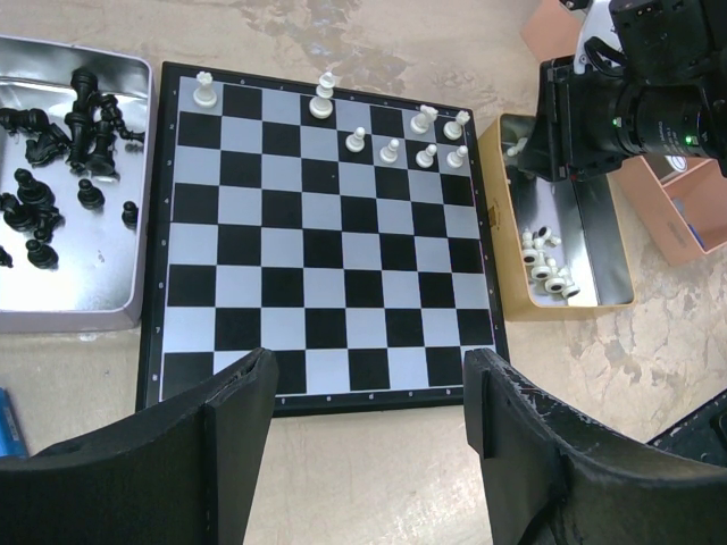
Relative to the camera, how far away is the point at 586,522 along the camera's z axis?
5.9 centimetres

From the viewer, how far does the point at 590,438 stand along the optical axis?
7.7cm

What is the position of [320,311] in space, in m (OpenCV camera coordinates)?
(-0.031, 0.030, 0.373)

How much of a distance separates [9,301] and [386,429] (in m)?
0.27

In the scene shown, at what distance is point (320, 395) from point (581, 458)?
30.0 centimetres

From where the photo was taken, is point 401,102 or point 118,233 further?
point 401,102

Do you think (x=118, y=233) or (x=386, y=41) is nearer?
(x=118, y=233)

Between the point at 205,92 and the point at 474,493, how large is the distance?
38.2cm

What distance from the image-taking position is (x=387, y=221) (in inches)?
16.26

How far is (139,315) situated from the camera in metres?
0.34

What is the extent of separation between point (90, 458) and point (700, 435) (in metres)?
0.54

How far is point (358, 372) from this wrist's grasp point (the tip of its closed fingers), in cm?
22.3

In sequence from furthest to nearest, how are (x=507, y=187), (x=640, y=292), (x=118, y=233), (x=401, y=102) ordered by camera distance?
(x=640, y=292) > (x=401, y=102) > (x=507, y=187) > (x=118, y=233)

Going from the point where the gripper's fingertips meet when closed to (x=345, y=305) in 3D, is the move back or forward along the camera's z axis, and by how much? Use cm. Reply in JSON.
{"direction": "forward", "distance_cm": 23.1}

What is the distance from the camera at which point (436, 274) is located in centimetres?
41.0

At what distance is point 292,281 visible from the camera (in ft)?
1.23

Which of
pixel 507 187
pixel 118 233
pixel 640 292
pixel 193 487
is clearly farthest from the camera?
pixel 640 292

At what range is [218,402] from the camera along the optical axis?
0.327 ft

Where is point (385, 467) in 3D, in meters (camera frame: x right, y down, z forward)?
(0.017, 0.146, 0.365)

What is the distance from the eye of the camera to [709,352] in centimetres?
48.8

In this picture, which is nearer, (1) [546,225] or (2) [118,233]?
(2) [118,233]

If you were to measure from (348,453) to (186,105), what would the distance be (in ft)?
0.98

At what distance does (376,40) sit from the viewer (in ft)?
1.63

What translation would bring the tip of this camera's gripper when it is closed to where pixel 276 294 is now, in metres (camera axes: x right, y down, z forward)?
(-0.068, -0.010, 0.220)

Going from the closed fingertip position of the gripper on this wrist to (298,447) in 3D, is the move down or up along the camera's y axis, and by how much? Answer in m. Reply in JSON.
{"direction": "down", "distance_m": 0.099}

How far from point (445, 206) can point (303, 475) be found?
25.0 centimetres

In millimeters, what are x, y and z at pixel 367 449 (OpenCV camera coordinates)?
(3, 132, 365)
